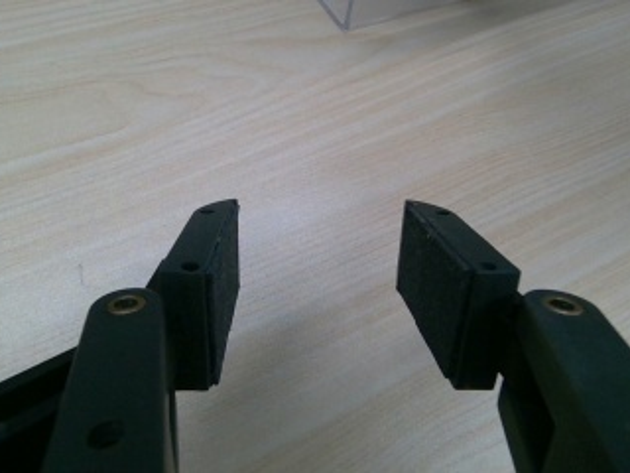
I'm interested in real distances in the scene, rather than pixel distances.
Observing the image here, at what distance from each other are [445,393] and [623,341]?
0.071 metres

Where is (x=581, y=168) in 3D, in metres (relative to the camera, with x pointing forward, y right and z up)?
(0.182, 0.110, 0.028)

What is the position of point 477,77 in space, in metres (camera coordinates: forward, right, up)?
(0.199, 0.074, 0.073)

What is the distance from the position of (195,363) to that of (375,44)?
0.570 ft

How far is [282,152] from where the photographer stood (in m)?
0.164

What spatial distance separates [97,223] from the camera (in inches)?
5.50

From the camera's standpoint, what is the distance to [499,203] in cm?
16.7

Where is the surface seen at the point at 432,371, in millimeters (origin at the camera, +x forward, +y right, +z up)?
(132, 36, -41)

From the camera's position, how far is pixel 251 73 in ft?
0.596

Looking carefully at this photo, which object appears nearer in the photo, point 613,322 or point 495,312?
point 495,312

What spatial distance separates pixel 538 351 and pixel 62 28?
0.214 m

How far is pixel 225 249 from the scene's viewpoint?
0.093m

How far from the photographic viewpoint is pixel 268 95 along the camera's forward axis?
177 millimetres

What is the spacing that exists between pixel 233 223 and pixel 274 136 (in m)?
0.072

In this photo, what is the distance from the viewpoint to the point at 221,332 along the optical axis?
8.6cm

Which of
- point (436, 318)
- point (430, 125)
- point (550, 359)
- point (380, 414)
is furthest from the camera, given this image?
point (430, 125)

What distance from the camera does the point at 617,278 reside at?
0.158 m

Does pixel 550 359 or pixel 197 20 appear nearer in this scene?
pixel 550 359

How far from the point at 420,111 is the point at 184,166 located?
0.332 feet

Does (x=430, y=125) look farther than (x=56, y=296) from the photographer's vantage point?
Yes

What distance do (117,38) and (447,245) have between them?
0.172 meters

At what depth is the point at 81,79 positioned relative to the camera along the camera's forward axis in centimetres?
16.8

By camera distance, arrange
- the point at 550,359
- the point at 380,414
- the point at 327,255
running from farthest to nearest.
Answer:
the point at 327,255 > the point at 380,414 > the point at 550,359
